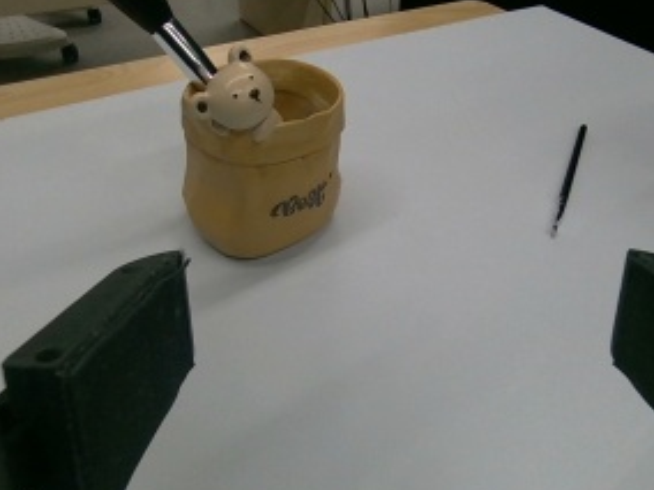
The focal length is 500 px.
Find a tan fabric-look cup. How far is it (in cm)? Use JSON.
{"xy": [259, 185], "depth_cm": 23.3}
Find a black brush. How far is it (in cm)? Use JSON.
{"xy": [148, 14], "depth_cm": 21.6}
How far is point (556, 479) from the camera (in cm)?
19.4
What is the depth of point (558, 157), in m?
0.370
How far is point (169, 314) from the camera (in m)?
0.085
